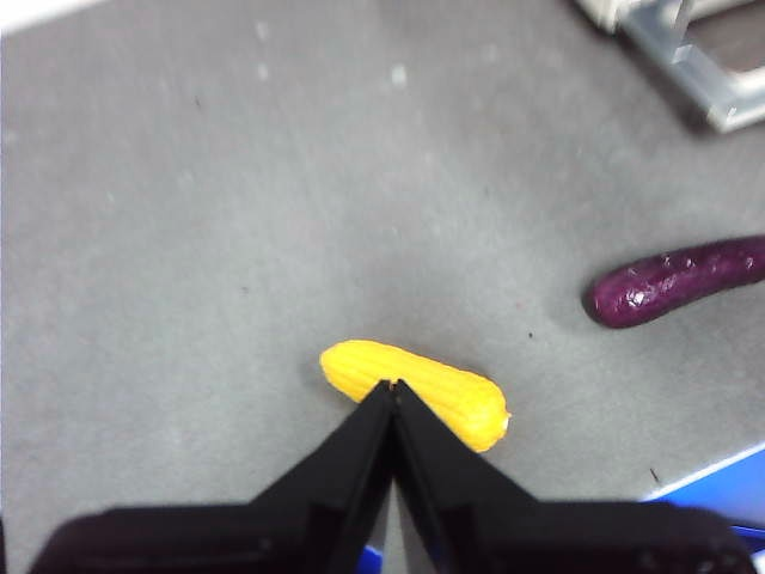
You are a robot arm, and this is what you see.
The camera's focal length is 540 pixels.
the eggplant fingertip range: 28.9 cm
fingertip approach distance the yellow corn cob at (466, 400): 18.9 cm
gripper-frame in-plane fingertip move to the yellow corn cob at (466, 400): right 4.6 cm, down 11.4 cm
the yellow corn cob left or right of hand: right
